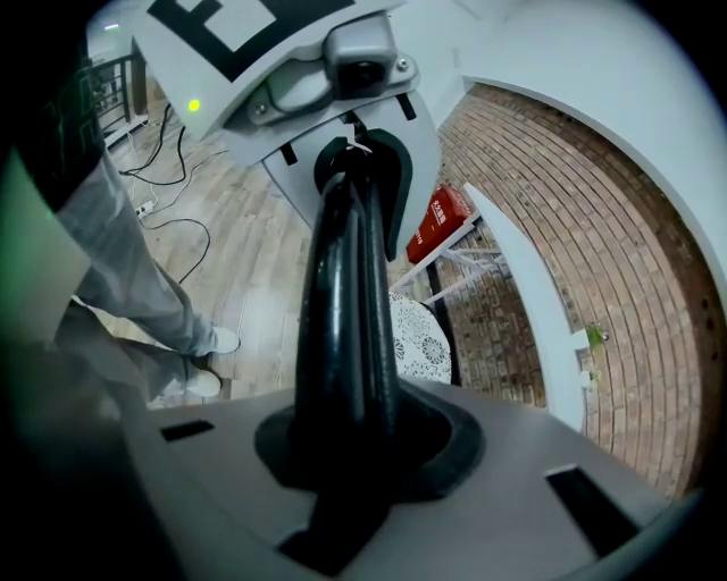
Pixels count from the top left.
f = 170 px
please estimate depth for the red box located at (437, 221)
Roughly 108.4 centimetres.
From this vantage point, how far off is the surface at (277, 271)?
Roughly 84.1 centimetres.
Give me the range from the camera to the surface at (437, 284).
Roughly 126.5 centimetres.
What distance separates the surface at (220, 264) from the camera?
Roughly 70.9 centimetres.
Can you measure the red box located at (437, 221) to the surface at (437, 284)?
Roughly 46.7 centimetres.
